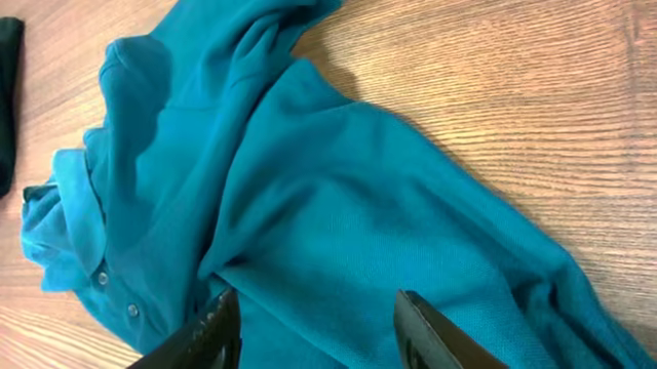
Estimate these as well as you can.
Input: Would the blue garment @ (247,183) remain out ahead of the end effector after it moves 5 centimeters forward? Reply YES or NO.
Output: YES.
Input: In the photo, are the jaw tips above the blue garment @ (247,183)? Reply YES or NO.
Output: NO.
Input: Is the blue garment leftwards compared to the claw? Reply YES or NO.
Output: YES.
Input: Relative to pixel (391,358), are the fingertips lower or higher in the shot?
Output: Higher.
